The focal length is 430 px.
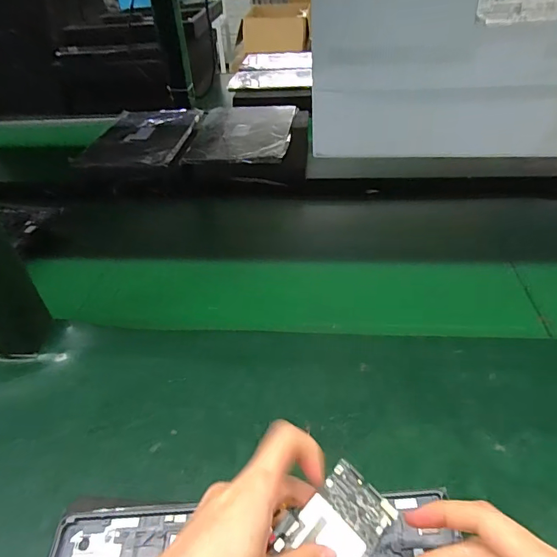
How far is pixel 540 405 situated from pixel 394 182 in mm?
510

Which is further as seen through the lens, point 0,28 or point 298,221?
point 0,28

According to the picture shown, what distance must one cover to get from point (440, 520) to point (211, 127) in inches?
29.57

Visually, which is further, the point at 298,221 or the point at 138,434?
the point at 298,221

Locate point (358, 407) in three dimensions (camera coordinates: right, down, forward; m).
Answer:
(0.069, 0.111, 0.370)

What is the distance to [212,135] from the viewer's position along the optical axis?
0.78 m

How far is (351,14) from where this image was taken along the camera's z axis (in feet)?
1.60

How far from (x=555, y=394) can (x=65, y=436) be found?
1.410 ft

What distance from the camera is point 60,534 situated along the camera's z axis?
0.913ft

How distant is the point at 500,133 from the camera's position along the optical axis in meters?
0.51

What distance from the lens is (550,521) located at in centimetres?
29.8

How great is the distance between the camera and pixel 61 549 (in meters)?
0.27

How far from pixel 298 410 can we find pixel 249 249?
1.590 feet

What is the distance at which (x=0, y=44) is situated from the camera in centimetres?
98.2

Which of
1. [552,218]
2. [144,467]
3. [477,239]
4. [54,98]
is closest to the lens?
[144,467]

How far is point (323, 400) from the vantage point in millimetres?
376

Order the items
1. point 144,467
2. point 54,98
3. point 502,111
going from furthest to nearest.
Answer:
point 54,98 → point 502,111 → point 144,467

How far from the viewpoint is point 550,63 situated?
459mm

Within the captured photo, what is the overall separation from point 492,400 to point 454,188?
0.49m

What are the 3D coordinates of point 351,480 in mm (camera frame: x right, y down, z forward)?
(46, 127, 270)

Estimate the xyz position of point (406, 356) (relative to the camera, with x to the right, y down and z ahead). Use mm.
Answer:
(121, 73, 404)

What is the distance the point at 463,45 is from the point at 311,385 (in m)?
0.40

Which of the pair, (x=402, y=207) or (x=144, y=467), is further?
(x=402, y=207)
